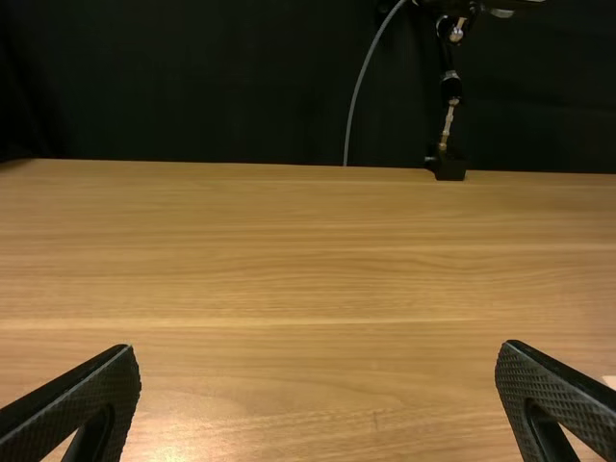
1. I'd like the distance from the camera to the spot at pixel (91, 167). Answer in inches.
Looking through the camera, the spot at pixel (91, 167) is about 22.0 inches away.
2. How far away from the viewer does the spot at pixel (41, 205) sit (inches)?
Measured from the camera, the spot at pixel (41, 205) is 17.9 inches away.
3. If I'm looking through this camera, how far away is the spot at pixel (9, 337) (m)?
The depth of the spot at pixel (9, 337) is 0.279 metres.
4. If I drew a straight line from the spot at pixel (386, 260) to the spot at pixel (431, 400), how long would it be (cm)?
distance from the spot at pixel (386, 260) to the spot at pixel (431, 400) is roughly 16.5 centimetres
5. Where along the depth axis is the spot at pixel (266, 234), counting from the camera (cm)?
The spot at pixel (266, 234) sits 42.6 centimetres from the camera.
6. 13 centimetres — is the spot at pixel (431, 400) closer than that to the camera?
no
